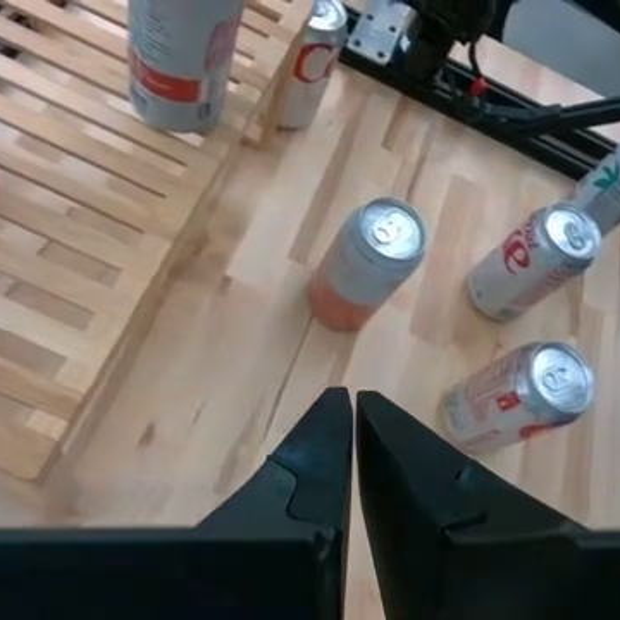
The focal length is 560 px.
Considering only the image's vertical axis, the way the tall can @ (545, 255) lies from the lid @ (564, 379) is up.
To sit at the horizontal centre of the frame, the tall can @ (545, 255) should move left.
